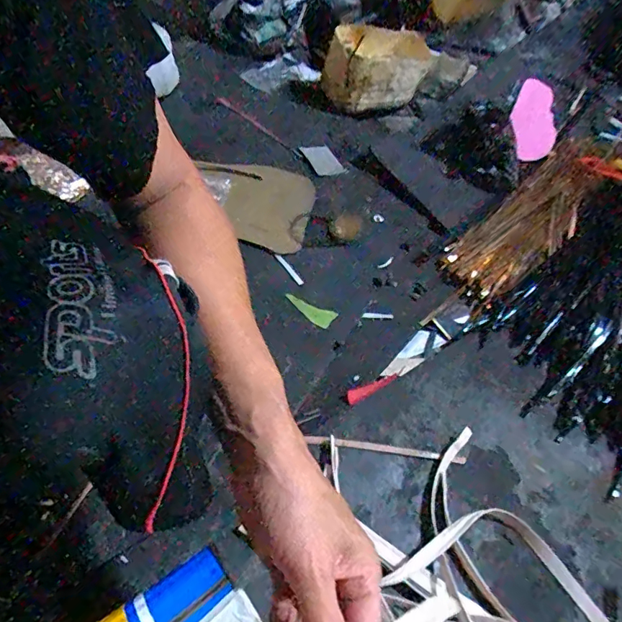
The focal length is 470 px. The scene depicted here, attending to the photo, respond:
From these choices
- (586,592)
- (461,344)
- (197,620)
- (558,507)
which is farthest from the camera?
(461,344)

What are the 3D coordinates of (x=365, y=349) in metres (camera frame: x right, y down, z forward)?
(0.075, 0.053, 0.642)

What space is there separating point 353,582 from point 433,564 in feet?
0.804

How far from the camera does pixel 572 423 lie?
558 mm

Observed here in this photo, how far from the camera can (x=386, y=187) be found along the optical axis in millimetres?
758

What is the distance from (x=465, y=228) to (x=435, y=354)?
0.222 meters

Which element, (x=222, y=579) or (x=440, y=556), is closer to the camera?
(x=222, y=579)

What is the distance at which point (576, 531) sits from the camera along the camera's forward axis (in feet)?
1.633

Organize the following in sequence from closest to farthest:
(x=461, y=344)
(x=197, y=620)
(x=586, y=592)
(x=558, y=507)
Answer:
(x=197, y=620)
(x=586, y=592)
(x=558, y=507)
(x=461, y=344)

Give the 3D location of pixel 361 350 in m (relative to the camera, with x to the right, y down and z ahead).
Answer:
(0.068, 0.055, 0.638)

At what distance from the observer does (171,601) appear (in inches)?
10.05

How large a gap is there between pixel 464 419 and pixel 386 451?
0.115m

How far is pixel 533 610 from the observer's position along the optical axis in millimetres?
457

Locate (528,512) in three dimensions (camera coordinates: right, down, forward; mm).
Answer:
(236, 219, 506)

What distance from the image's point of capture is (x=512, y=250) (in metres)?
0.676

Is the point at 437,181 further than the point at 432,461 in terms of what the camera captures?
Yes

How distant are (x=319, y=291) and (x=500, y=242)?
28.0 cm

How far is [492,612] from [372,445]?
193 millimetres

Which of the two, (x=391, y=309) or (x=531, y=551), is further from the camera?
(x=391, y=309)

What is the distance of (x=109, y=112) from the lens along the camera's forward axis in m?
0.304

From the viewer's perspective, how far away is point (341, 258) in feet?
2.343

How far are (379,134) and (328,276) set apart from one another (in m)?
0.238

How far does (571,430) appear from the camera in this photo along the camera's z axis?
21.79 inches
